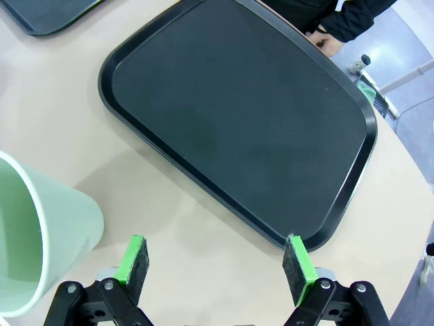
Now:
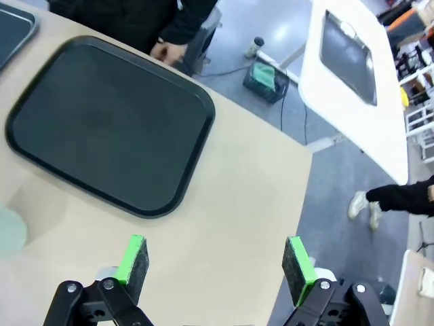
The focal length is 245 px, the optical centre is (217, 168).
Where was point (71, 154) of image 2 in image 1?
[201, 136]
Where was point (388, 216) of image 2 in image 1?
out of view
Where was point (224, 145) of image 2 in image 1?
[378, 173]
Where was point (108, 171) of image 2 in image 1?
[249, 174]
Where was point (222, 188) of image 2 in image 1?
[367, 226]
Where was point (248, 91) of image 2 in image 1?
hidden
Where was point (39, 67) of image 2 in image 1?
[166, 9]
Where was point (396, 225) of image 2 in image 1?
out of view
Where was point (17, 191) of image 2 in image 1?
[100, 168]
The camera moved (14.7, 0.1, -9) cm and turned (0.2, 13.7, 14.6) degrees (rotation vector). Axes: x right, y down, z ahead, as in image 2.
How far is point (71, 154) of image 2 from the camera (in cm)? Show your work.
In image 1: (201, 136)
Lens distortion: too large to triangulate
Depth ≈ 34.6 cm
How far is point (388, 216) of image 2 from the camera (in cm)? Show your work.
In image 1: out of view, so can't triangulate
Depth ≈ 192.3 cm
